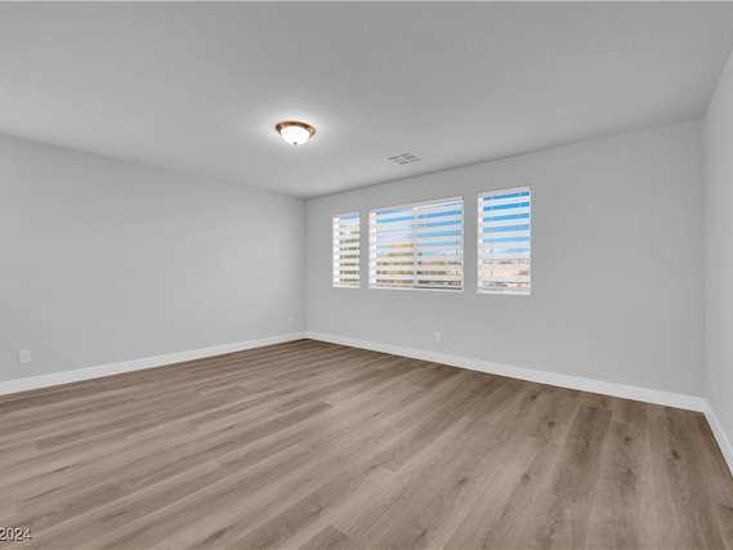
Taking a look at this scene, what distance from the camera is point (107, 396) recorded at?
3330 millimetres

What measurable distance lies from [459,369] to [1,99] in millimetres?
5013

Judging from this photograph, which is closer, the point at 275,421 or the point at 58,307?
the point at 275,421

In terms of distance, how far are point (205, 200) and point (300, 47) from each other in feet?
11.3

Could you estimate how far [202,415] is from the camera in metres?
2.84

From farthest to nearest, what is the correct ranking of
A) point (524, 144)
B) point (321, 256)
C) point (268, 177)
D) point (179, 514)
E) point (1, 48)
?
1. point (321, 256)
2. point (268, 177)
3. point (524, 144)
4. point (1, 48)
5. point (179, 514)

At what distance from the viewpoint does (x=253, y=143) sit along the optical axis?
3592 millimetres

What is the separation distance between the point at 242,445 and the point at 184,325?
2.93 meters

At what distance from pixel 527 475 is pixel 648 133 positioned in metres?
3.21

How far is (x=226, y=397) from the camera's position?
3257 millimetres

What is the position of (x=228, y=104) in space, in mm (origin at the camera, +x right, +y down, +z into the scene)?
(-1124, -1387, 2773)

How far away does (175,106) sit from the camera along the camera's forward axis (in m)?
2.80

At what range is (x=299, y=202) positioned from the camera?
6.17 meters

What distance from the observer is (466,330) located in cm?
426

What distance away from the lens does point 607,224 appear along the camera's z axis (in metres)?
3.31

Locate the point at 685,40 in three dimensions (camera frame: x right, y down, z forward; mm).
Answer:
(1866, -1368, 1946)

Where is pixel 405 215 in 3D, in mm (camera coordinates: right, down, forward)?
(579, -881, 5028)

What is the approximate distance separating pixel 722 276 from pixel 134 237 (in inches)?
225

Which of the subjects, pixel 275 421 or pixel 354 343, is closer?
pixel 275 421

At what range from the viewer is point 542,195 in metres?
3.67

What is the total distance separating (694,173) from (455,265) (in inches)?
94.8

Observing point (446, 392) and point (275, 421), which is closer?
point (275, 421)

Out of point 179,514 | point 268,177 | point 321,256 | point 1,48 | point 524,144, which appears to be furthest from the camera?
point 321,256
